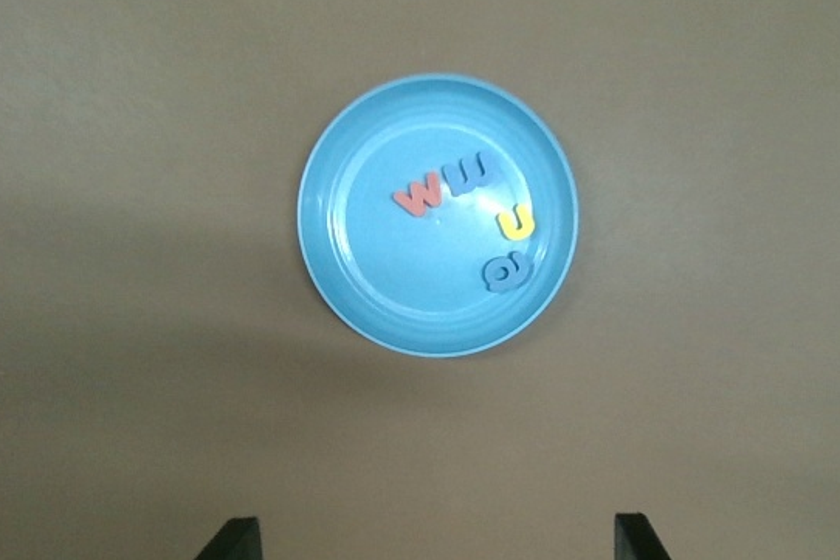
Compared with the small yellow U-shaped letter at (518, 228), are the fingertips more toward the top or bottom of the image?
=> bottom
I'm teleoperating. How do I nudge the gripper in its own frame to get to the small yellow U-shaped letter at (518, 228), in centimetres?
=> 4 to the right, then 8 up, then 28 forward
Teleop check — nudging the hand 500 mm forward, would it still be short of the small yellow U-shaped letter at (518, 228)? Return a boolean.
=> false
